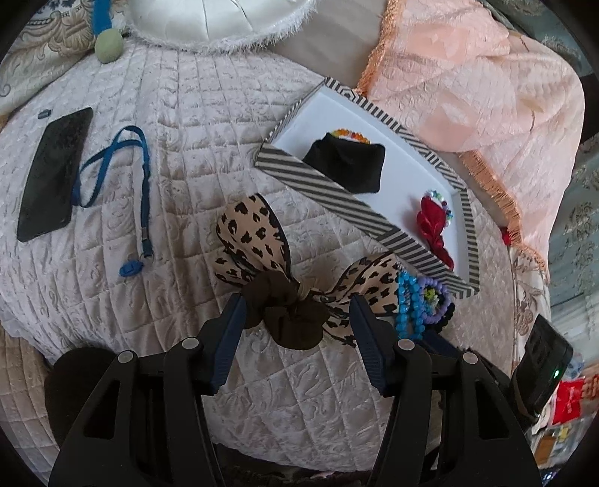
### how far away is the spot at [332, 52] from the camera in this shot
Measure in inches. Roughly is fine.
14

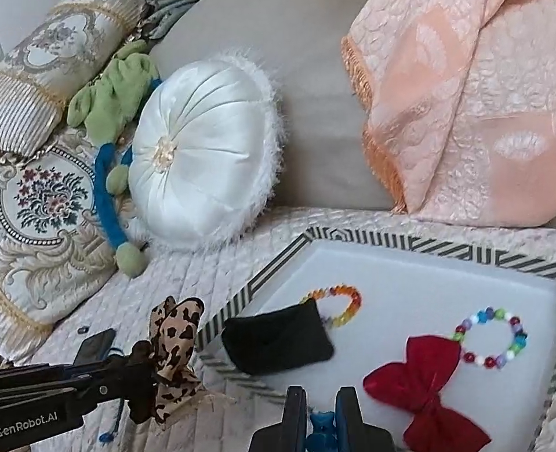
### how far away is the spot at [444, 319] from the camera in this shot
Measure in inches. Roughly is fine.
12

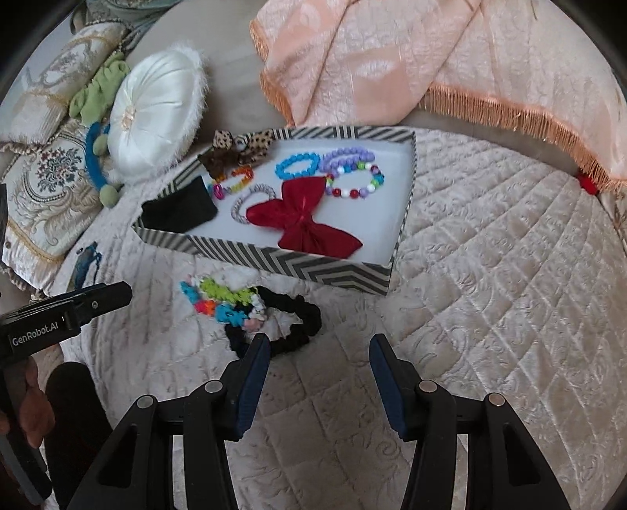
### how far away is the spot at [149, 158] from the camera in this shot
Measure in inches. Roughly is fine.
16

